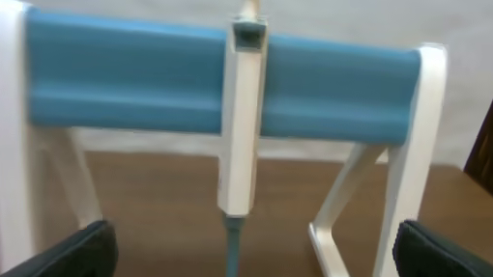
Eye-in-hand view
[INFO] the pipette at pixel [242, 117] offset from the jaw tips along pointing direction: 11.8 cm
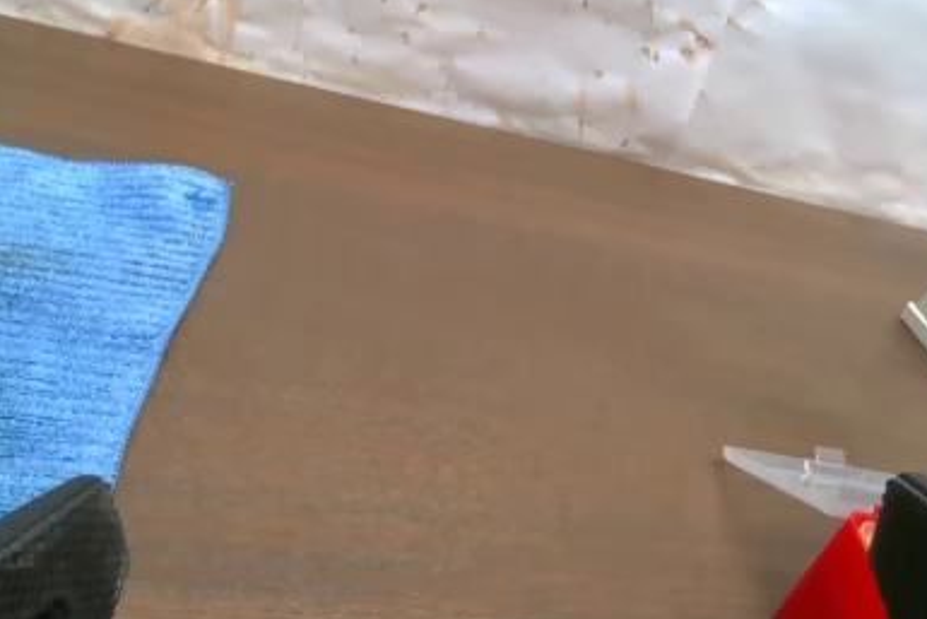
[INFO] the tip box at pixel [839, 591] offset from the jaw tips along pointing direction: 12.2 cm
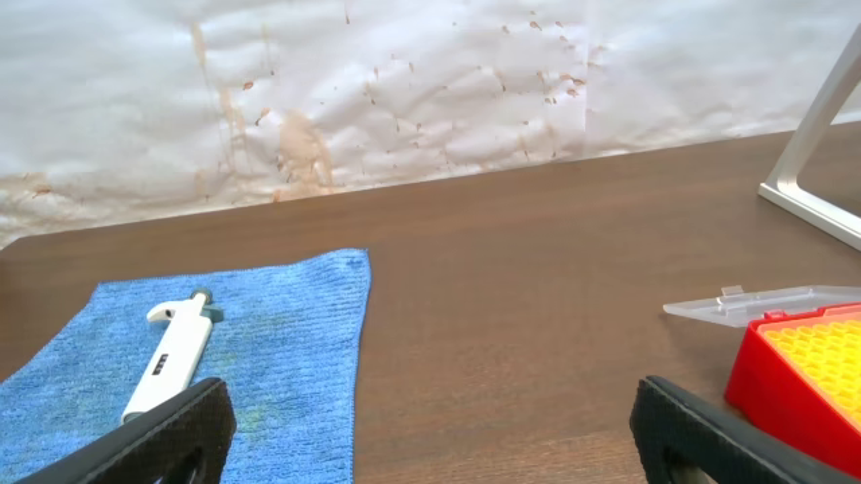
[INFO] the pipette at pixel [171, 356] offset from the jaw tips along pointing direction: 17.6 cm
